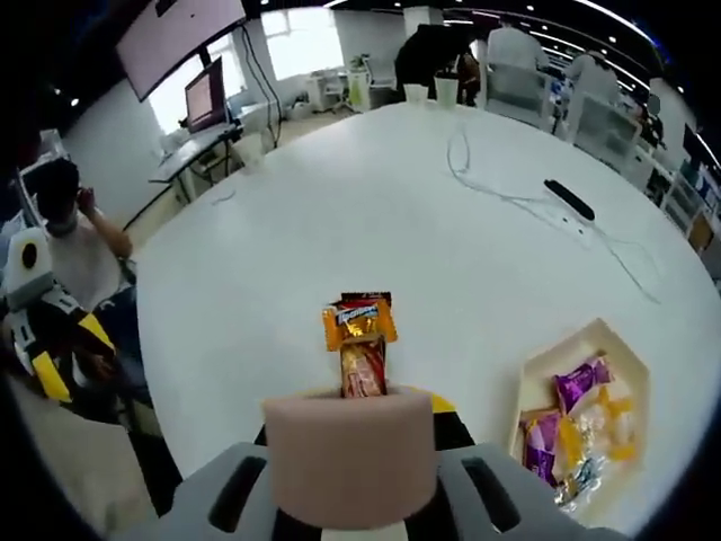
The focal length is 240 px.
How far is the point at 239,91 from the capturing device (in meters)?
2.71

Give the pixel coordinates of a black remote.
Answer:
(569, 200)

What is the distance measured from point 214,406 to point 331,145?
0.56 metres

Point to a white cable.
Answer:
(496, 191)

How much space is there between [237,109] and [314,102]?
8.124 feet

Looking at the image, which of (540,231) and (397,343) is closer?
(397,343)

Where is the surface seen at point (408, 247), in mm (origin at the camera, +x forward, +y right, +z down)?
(274, 51, -36)

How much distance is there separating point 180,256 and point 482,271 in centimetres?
47.6

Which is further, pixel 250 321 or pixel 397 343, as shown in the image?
pixel 250 321

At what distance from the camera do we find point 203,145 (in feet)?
1.55

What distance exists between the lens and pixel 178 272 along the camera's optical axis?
0.31m

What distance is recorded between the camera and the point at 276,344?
22.0 cm

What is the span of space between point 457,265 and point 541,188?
276 mm

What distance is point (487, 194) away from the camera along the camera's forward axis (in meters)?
0.32

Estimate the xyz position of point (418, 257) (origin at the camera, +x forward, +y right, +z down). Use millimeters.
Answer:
(262, 60, -24)

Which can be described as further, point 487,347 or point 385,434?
point 487,347

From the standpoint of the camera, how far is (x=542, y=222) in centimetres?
27.4

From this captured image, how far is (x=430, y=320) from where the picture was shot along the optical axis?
0.21m

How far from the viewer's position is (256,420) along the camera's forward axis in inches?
6.82
